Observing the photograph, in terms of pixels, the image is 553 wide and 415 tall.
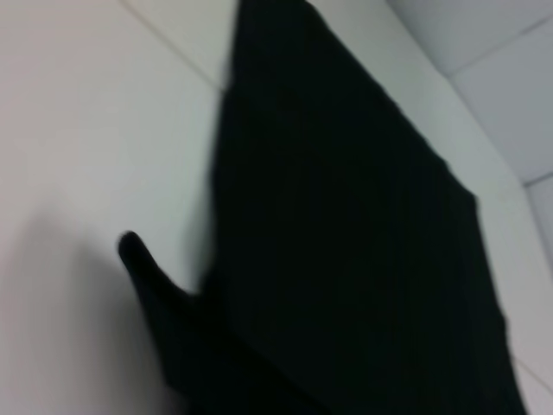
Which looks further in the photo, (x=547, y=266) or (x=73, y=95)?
(x=547, y=266)

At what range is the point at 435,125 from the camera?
85.6 cm

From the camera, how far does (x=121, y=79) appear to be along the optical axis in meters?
0.318

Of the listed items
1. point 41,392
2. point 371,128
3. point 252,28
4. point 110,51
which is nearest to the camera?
point 41,392

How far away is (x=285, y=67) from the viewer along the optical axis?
49.3cm

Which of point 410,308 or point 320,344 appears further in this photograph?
point 410,308

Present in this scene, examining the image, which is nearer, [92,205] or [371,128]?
[92,205]

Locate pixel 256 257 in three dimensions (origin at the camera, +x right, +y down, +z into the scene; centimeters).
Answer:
(-0.9, 3.0, 34.0)

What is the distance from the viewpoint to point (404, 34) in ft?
3.112

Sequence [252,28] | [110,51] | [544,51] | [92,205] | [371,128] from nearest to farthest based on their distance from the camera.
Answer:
[92,205]
[110,51]
[252,28]
[371,128]
[544,51]

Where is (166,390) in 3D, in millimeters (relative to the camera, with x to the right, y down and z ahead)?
(-50, 86, 254)

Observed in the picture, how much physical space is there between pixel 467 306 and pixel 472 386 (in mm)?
111

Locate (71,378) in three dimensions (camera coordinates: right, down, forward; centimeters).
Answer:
(-8.2, 6.9, 21.9)

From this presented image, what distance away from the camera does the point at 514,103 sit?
3.504 feet

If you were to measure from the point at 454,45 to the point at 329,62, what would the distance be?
493 millimetres

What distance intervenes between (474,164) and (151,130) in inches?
30.72

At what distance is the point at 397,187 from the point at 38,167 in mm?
429

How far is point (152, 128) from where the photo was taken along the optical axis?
32.2cm

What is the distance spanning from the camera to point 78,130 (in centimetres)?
27.5

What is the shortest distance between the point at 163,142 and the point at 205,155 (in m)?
0.035

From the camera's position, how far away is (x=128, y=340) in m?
0.248

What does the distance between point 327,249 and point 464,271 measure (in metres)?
0.321

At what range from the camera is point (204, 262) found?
0.309 m
